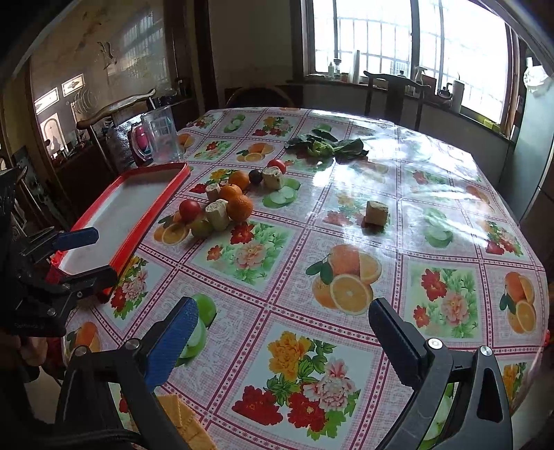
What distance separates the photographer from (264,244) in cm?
26.0

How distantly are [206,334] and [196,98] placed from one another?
74.71 inches

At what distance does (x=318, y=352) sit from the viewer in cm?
16.8

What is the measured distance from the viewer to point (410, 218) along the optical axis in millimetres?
277

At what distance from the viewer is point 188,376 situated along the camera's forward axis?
0.495 feet

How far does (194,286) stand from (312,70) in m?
1.869

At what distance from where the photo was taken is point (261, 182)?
1.186 ft

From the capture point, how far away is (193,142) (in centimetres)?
51.7

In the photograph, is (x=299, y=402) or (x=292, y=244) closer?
(x=299, y=402)

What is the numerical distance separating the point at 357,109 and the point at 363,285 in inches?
60.72

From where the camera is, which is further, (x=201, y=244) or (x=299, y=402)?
(x=201, y=244)

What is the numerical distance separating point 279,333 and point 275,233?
130 millimetres

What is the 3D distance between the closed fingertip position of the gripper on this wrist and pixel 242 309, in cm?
8.9

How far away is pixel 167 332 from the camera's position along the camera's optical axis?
0.075 meters

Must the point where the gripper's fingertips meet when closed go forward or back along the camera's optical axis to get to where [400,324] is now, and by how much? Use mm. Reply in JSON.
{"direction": "back", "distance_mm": 52}

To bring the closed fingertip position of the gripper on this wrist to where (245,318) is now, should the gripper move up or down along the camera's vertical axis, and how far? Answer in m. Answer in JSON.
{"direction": "down", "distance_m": 0.041}

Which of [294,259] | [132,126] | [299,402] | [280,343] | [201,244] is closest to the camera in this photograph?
[299,402]

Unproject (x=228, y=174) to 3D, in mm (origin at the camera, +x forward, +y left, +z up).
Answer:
(391, 104, 122)

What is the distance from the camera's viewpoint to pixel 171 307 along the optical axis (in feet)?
0.664

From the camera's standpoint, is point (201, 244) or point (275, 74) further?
point (275, 74)

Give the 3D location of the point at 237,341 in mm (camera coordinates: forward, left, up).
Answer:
(178, 42, -95)

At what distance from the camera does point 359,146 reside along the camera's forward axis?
39.9cm

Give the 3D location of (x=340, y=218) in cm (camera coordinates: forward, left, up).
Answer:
(28.9, -8.2, 2.7)

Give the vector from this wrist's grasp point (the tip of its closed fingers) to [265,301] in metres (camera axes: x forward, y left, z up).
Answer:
(0.078, 0.018, -0.027)

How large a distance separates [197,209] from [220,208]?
0.058 meters

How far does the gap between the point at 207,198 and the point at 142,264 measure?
153mm

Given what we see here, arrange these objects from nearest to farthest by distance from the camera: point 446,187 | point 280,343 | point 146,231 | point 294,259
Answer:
point 280,343 < point 294,259 < point 146,231 < point 446,187
